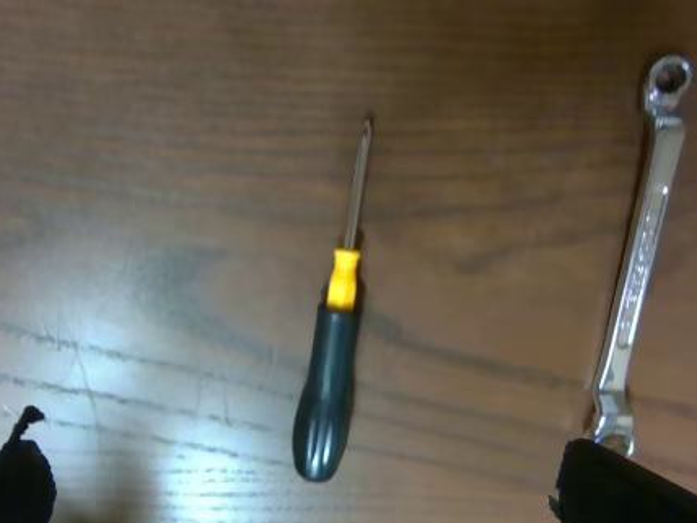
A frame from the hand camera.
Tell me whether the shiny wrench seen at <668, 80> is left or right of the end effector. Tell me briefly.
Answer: To line up with the shiny wrench seen at <668, 80>, the gripper must shift right.
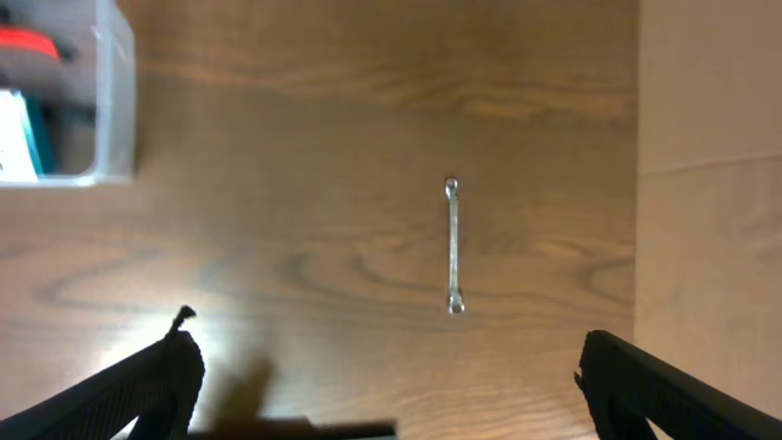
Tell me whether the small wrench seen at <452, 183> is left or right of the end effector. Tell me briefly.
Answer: To line up with the small wrench seen at <452, 183>, the gripper must shift right.
